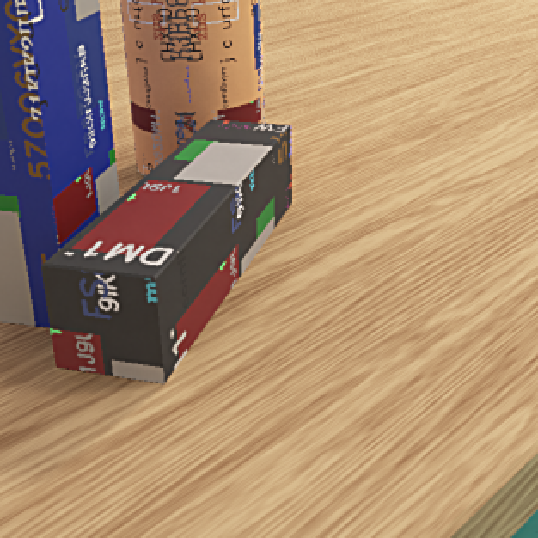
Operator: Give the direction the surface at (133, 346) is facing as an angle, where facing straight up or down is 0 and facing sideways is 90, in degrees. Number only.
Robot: 90
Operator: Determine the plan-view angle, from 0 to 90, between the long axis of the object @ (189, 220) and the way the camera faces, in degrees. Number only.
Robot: 18
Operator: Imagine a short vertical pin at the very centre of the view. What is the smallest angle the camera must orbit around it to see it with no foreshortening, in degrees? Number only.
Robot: 27
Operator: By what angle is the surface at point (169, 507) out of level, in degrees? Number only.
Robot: 0
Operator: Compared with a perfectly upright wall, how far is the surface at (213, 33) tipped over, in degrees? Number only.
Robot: 0
